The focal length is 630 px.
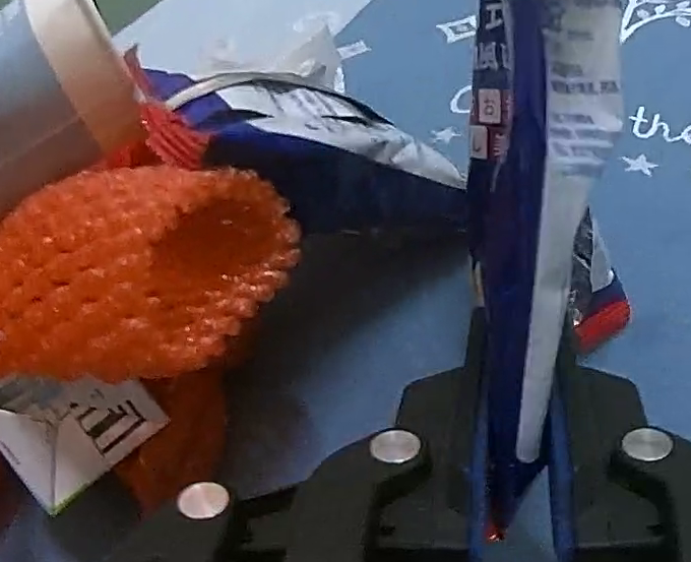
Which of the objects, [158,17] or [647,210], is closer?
[647,210]

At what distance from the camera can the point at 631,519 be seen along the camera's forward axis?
0.215 feet

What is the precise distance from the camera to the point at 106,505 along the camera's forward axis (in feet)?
0.602

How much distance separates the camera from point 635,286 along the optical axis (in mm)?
187

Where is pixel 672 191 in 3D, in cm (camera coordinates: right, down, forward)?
(12.1, -3.1, 20.7)

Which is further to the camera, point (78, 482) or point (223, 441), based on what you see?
point (223, 441)

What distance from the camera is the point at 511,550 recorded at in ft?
0.480

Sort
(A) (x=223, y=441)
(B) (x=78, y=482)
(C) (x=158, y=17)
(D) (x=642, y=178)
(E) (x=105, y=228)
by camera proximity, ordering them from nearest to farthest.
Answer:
1. (E) (x=105, y=228)
2. (B) (x=78, y=482)
3. (A) (x=223, y=441)
4. (D) (x=642, y=178)
5. (C) (x=158, y=17)

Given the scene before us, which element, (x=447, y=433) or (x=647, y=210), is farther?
(x=647, y=210)

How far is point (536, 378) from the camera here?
8.6cm

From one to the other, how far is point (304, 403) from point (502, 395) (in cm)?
11.2

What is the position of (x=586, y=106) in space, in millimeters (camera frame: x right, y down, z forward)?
(32, -23, 76)

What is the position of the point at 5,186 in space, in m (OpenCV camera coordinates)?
(-0.104, -0.022, 0.166)

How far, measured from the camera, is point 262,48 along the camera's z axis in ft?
1.233

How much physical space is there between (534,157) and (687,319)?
12.7 centimetres

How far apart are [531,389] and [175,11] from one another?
0.488 meters

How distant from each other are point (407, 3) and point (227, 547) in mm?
368

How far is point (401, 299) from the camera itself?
212mm

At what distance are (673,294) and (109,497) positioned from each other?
19.4cm

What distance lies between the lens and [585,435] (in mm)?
79

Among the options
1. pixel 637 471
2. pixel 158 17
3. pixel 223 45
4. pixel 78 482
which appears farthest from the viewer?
pixel 158 17

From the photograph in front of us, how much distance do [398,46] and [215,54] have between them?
13.0 centimetres

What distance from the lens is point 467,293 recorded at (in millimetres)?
205
